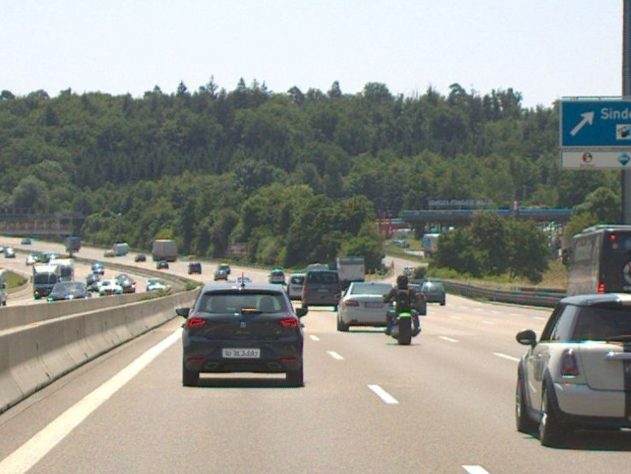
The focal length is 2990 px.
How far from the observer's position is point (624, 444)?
2720 cm

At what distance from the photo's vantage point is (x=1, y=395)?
30.7 metres

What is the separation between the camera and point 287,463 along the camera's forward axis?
79.7 feet

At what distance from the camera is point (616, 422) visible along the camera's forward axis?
83.2 ft

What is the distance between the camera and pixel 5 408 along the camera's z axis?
3083 centimetres

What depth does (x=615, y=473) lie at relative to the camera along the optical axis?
23673 mm

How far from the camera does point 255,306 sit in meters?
39.8
